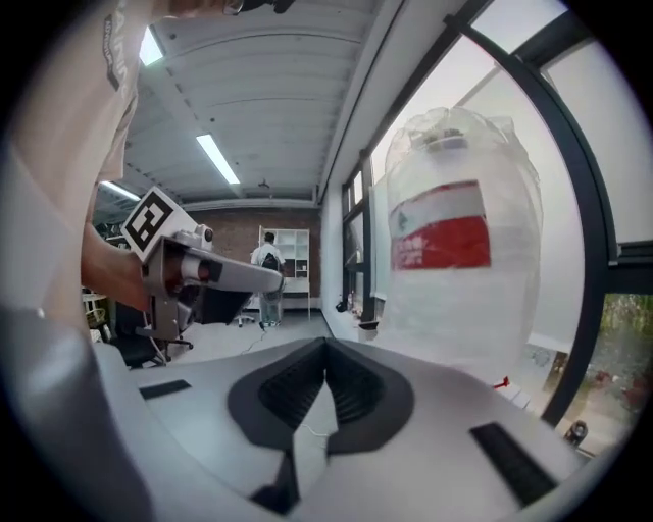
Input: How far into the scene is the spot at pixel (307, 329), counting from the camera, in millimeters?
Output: 2558 mm
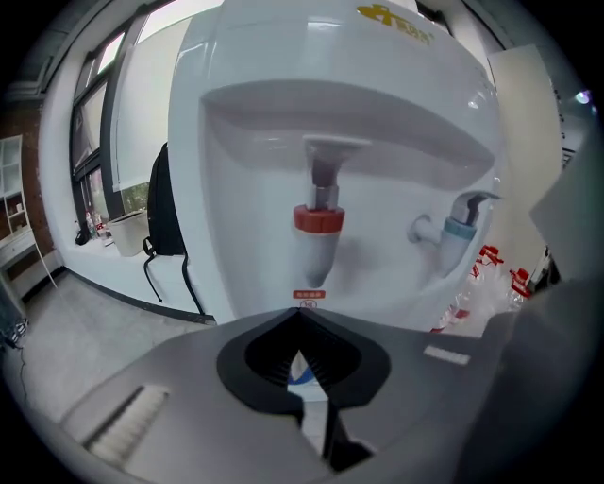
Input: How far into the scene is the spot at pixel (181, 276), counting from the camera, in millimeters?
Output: 530 mm
